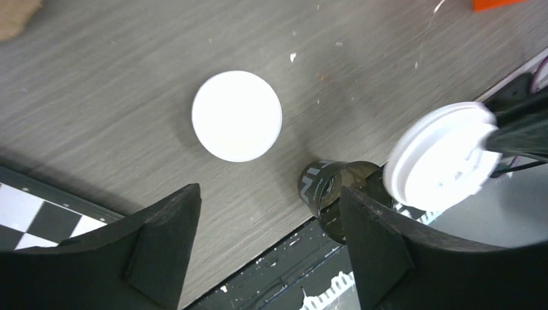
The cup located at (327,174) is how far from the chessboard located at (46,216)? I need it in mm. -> Looks like 278 millimetres.
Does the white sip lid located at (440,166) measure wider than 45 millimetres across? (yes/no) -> Yes
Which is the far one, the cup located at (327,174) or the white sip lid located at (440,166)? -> The cup is farther.
